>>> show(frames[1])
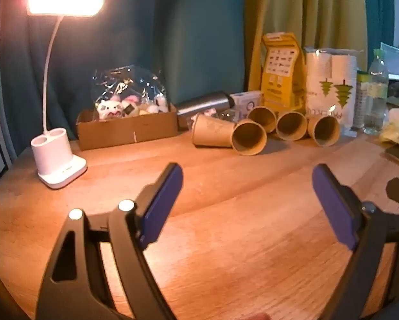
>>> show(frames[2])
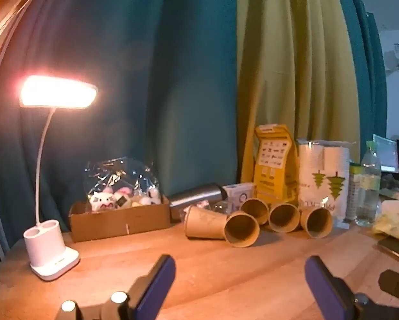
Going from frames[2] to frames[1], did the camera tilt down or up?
down
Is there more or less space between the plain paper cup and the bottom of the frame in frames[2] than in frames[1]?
less
